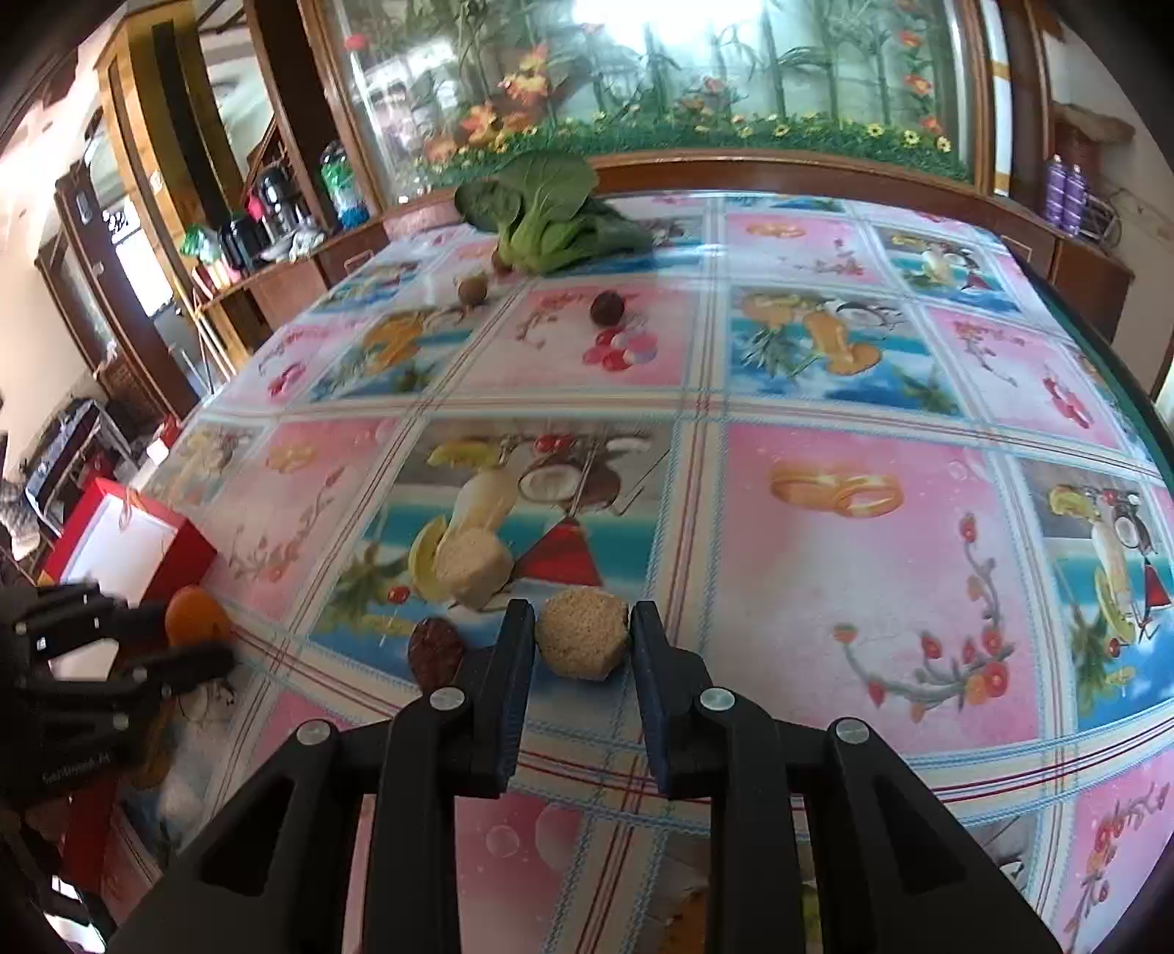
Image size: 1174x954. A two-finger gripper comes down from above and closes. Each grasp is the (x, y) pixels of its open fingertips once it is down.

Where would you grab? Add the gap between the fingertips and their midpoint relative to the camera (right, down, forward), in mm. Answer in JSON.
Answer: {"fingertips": [[406, 579], [561, 562]], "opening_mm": 59, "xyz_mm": [-35, 26, 152]}

